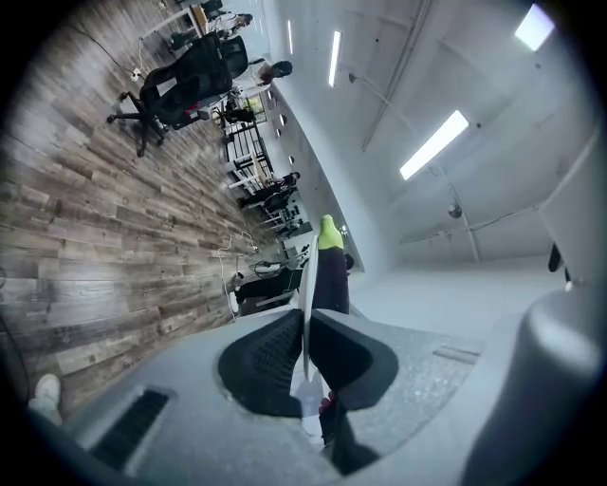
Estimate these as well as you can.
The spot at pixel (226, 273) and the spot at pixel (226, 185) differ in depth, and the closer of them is the spot at pixel (226, 273).
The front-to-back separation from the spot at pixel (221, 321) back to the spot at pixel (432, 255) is 0.71 meters.
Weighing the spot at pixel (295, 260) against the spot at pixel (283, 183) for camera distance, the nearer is the spot at pixel (295, 260).
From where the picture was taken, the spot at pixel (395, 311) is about 1.34 meters away.
